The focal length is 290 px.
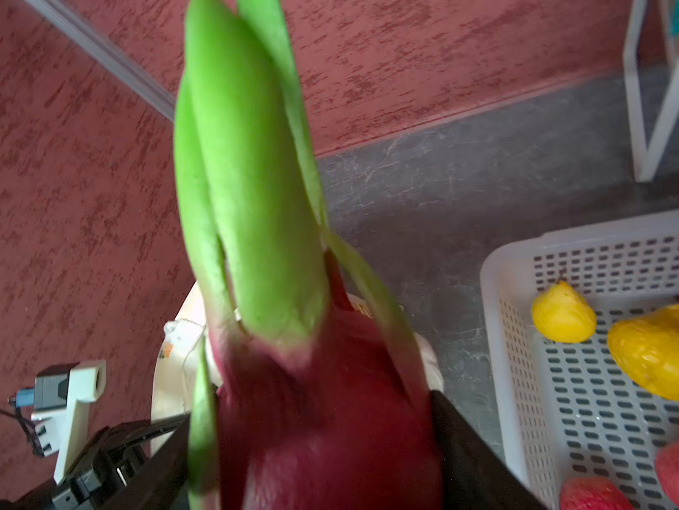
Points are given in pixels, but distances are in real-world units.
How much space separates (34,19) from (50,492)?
0.702 m

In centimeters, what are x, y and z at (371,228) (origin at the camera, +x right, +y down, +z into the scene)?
(5.9, -4.8, 55.3)

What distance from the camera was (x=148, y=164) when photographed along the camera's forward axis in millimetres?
628

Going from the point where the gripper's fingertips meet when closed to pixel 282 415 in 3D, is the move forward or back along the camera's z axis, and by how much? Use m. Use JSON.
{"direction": "back", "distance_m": 0.027}

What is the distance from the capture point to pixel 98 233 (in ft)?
1.780

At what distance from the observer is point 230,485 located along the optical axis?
0.065 meters

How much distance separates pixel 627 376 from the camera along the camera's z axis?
1.034 ft

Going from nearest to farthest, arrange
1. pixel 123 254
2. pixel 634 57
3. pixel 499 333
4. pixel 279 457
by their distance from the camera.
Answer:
pixel 279 457
pixel 499 333
pixel 634 57
pixel 123 254

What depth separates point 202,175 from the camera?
63mm

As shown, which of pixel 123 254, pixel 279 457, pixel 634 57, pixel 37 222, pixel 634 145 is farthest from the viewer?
pixel 123 254

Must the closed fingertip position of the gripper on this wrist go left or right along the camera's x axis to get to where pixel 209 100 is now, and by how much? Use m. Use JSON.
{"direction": "left", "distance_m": 0.019}

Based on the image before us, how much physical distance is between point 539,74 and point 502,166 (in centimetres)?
15.7

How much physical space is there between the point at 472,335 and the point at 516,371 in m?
0.101

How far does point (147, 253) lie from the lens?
62.0cm

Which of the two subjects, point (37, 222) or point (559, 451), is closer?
point (559, 451)

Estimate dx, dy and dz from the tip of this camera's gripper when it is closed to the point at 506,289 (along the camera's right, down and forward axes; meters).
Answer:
(0.191, -0.013, 0.237)

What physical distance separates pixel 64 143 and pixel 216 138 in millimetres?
686

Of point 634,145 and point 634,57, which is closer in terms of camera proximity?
point 634,145

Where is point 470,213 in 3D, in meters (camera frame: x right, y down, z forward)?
(0.204, -0.062, 0.467)

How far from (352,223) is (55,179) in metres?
0.563

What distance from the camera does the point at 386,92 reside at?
549 millimetres

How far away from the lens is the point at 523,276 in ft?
1.103

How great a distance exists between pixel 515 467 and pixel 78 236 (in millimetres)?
728

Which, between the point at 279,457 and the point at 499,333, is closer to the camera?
the point at 279,457

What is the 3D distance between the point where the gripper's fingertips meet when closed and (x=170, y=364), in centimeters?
29.3

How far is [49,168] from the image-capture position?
481mm

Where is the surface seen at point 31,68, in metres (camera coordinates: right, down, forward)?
(-0.550, -0.311, 0.462)
